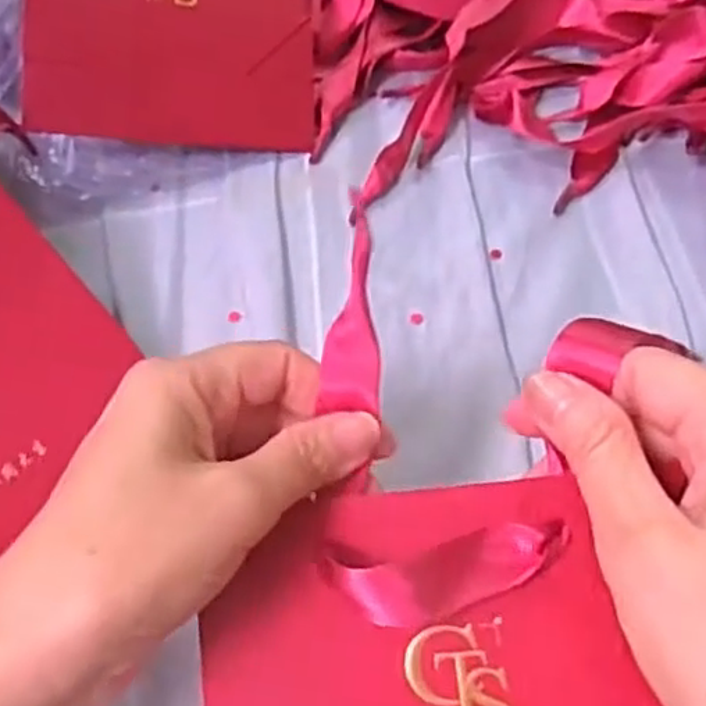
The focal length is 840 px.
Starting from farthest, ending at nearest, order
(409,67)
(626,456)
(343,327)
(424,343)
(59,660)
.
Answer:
(409,67) → (424,343) → (343,327) → (626,456) → (59,660)

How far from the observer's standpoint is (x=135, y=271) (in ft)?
1.220

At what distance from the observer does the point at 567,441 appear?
0.778 ft

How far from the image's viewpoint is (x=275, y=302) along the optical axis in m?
0.360

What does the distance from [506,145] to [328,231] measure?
0.104 metres

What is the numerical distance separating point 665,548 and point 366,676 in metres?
0.090

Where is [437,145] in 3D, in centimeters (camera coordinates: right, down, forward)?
(4.1, -10.3, 41.2)

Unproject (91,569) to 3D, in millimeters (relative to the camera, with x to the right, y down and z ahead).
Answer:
(-60, 49, 192)

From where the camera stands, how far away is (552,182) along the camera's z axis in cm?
39.9

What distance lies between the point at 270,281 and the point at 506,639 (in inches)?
7.24

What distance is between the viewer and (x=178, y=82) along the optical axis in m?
0.409

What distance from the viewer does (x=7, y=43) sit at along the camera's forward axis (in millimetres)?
399

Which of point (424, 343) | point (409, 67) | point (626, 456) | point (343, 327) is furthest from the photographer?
point (409, 67)

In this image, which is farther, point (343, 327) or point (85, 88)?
point (85, 88)

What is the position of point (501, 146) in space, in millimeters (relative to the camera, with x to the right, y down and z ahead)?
(72, -102, 415)

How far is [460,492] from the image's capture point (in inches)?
9.58

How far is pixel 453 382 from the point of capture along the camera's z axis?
345 millimetres

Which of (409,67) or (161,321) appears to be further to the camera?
(409,67)

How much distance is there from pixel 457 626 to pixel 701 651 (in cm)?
6.7

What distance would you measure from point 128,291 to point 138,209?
0.163 ft

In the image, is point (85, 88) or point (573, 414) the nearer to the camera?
point (573, 414)

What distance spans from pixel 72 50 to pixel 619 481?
0.311m

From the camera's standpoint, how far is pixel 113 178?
0.399m
